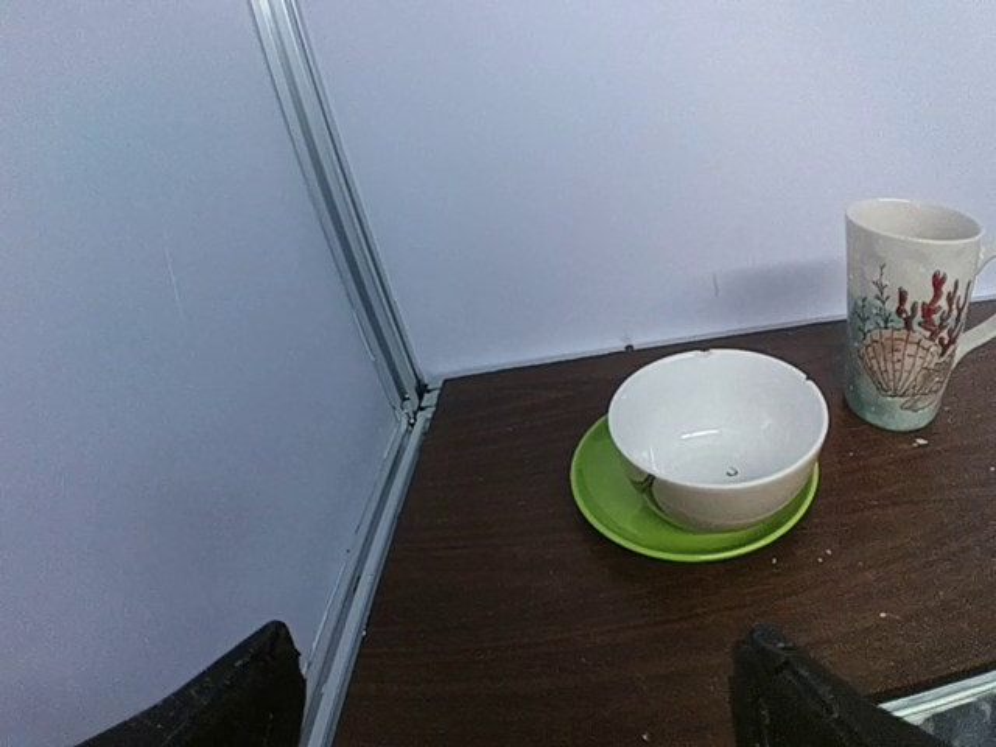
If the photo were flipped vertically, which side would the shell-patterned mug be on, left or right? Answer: right
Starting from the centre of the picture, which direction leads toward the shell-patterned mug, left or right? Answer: right
